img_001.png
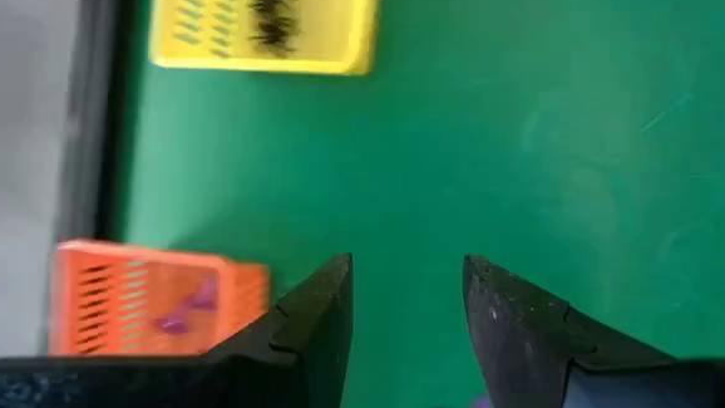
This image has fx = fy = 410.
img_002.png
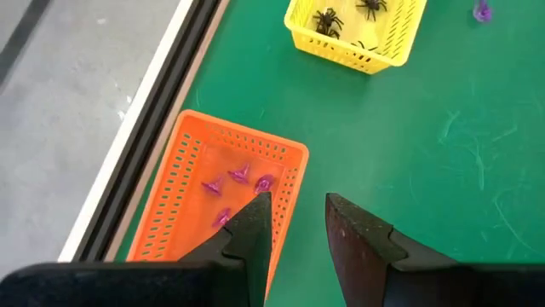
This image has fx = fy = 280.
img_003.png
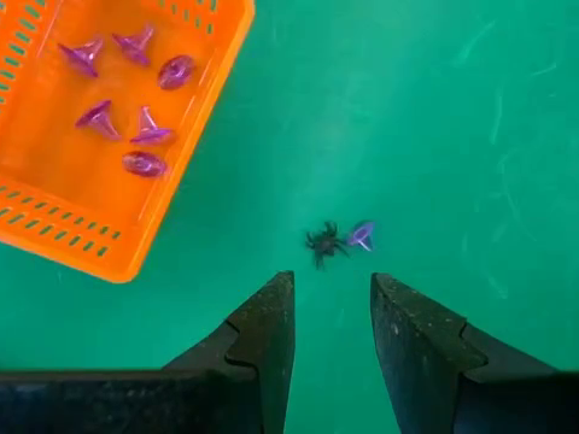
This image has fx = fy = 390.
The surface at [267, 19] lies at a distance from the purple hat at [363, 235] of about 153 mm.
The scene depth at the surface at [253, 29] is 241 mm.
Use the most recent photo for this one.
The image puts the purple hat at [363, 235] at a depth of 272 mm.
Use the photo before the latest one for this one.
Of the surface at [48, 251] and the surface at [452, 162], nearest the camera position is the surface at [452, 162].
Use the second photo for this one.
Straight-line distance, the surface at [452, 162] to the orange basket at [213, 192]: 247 mm.
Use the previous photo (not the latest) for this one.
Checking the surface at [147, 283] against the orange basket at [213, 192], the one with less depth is the surface at [147, 283].
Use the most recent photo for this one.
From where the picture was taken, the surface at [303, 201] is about 262 mm away.
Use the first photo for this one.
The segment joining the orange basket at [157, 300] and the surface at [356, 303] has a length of 139 mm.
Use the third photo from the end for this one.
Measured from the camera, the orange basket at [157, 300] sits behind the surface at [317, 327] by 209 mm.
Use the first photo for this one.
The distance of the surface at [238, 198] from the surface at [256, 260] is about 41 mm.
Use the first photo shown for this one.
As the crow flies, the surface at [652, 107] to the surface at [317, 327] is 210 mm.
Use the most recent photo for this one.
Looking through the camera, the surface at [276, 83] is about 248 mm away.
